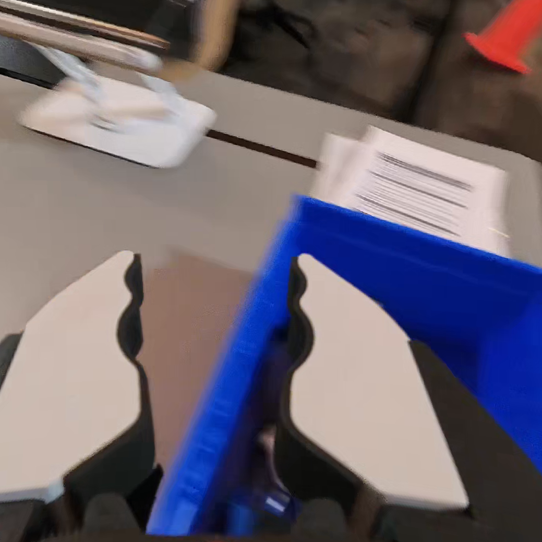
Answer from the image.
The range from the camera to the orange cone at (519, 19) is 252.6 cm.
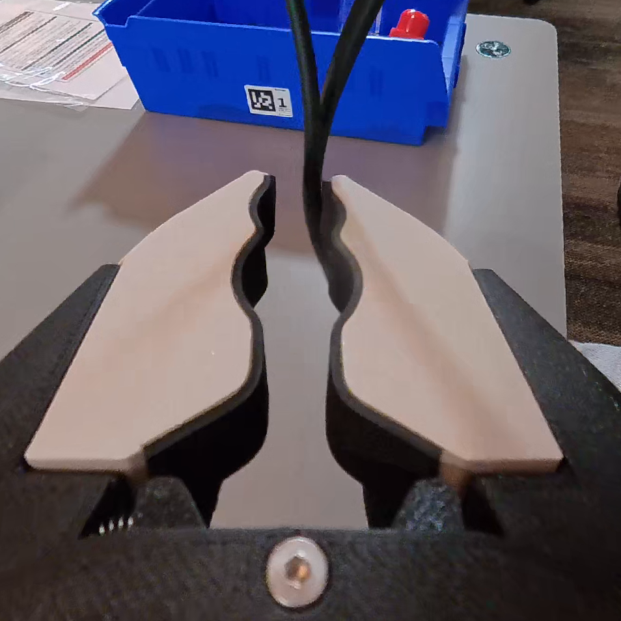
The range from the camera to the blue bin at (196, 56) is 39.6 cm.
